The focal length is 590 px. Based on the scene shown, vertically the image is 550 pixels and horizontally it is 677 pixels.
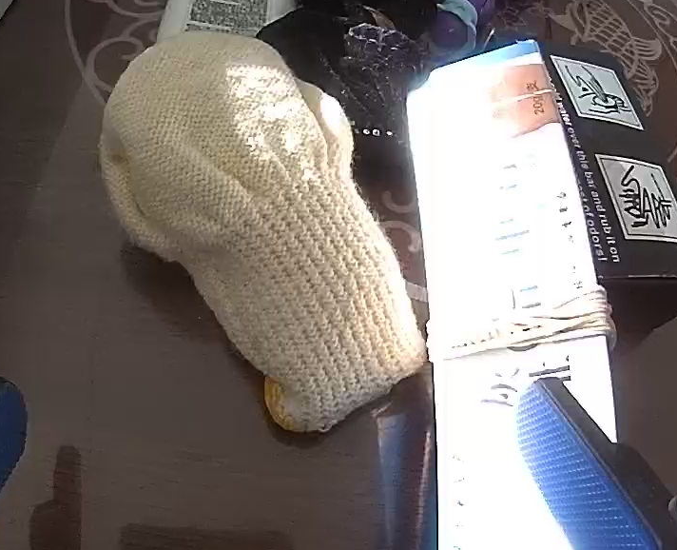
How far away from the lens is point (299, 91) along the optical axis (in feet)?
0.47

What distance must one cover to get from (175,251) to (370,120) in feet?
0.21

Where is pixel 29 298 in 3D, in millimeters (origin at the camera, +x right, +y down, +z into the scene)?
(-84, 8, 144)

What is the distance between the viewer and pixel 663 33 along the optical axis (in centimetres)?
28.5

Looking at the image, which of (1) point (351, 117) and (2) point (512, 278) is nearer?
(2) point (512, 278)

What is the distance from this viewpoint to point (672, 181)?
169 millimetres

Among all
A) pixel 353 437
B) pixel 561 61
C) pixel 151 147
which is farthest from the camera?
pixel 561 61

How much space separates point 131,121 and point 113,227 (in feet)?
0.15

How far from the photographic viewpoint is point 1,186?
15.8 cm

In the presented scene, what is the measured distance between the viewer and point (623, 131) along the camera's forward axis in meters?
0.17

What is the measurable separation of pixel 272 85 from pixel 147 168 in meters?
0.04

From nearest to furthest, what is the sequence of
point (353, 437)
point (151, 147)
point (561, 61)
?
point (151, 147), point (353, 437), point (561, 61)

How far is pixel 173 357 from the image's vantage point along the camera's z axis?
0.478 feet

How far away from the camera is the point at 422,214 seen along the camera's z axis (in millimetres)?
148

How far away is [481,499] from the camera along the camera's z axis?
113mm

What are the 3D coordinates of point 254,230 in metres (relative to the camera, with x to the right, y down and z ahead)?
(-0.018, -0.010, 0.128)

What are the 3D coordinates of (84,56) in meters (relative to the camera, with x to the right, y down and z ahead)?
(-0.093, -0.080, 0.190)

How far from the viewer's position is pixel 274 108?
0.13 m

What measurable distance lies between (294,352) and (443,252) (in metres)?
0.04

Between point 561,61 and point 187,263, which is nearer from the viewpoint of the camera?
point 187,263

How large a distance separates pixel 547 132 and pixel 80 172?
0.446ft

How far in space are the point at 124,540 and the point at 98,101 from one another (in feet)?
0.46
